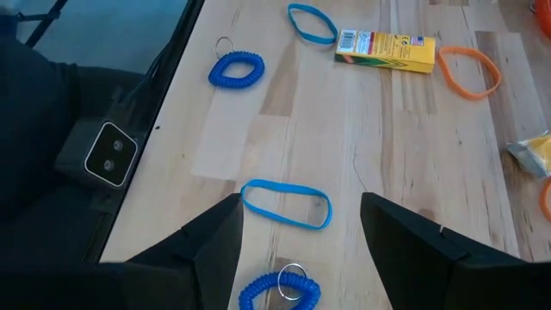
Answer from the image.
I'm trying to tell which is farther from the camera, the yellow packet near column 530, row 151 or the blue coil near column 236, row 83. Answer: the blue coil
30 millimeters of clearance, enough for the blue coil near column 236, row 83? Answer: no
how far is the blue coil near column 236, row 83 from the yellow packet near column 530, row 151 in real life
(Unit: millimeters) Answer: 258 millimeters
